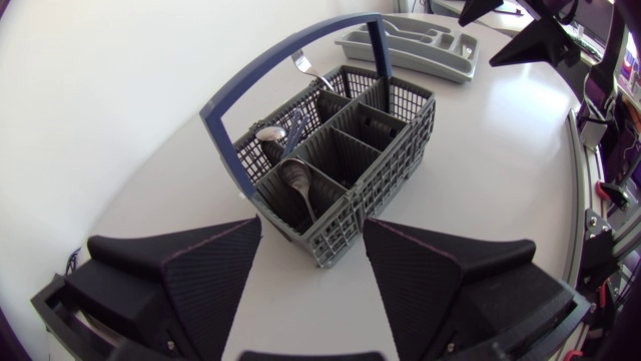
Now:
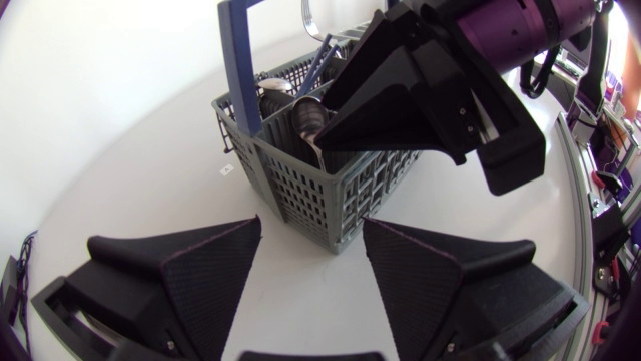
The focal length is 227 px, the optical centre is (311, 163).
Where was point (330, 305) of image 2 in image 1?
[322, 307]
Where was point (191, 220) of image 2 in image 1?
hidden
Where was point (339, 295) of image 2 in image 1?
[329, 300]
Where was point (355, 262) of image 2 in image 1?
[348, 273]
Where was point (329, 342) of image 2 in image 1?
[319, 335]
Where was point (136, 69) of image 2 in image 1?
[154, 96]
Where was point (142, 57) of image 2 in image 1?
[158, 84]
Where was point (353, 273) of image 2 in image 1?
[341, 283]
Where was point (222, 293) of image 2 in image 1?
on the gripper
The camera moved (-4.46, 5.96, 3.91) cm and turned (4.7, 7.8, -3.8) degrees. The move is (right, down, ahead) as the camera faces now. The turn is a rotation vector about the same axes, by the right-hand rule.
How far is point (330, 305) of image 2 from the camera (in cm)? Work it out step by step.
In image 1: (322, 307)
Lens distortion: too large to triangulate
Depth ≈ 16.8 cm
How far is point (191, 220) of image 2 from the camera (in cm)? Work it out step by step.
In image 1: hidden, so can't triangulate
Depth ≈ 24.4 cm
